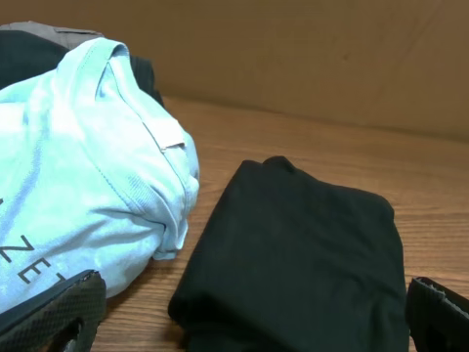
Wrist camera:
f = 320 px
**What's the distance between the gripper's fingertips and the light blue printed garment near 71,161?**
Looks like 16.1 centimeters.

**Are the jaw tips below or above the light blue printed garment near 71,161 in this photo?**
The jaw tips appear below the light blue printed garment near 71,161 in the photo.

